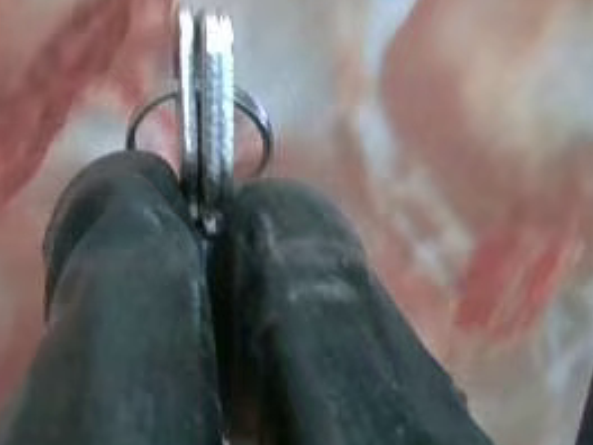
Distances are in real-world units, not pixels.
1. I'm wondering how far point (160,360) is from point (212,57). No need to be exact.
0.07 metres
2. between point (212,57) and point (290,275) which is further from camera
point (212,57)
3. closest to cam between point (108,10) and point (414,95)?
point (108,10)
